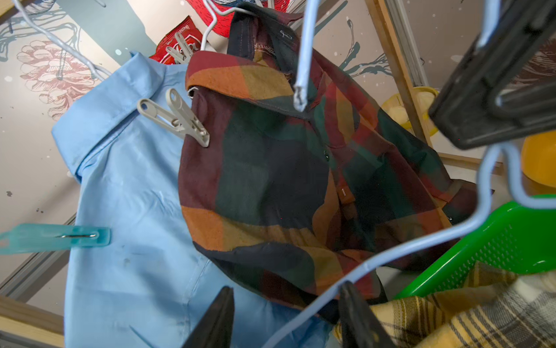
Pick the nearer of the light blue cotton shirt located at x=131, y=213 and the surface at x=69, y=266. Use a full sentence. In the depth comparison of the light blue cotton shirt located at x=131, y=213 and the surface at x=69, y=266, the closer one is the surface at x=69, y=266.
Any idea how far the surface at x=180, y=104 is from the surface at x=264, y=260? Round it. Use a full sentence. The distance from the surface at x=180, y=104 to the surface at x=264, y=260 is 13 centimetres.
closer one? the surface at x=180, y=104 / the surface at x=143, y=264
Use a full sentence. In this photo, of the surface at x=180, y=104 and the surface at x=143, y=264, the one closer to the camera is the surface at x=180, y=104.
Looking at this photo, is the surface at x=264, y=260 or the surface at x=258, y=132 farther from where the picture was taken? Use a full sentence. Between the surface at x=264, y=260 and the surface at x=258, y=132, the object deeper in the scene is the surface at x=258, y=132.
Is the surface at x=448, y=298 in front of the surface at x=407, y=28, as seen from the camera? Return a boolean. True
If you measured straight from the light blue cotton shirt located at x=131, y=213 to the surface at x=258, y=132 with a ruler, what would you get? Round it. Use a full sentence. The Euclidean distance from the light blue cotton shirt located at x=131, y=213 to the surface at x=258, y=132 measures 14 centimetres.
